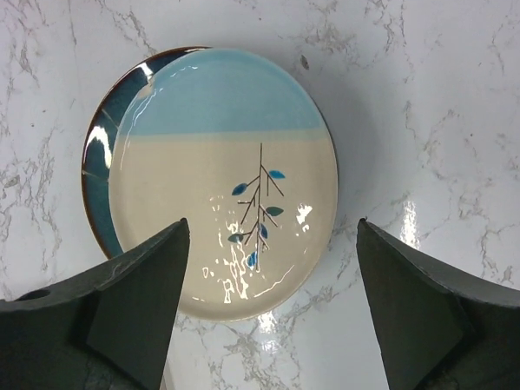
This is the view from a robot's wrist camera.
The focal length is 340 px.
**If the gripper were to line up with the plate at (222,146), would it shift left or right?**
Left

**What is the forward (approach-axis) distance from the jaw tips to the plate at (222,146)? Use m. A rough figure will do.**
About 0.11 m

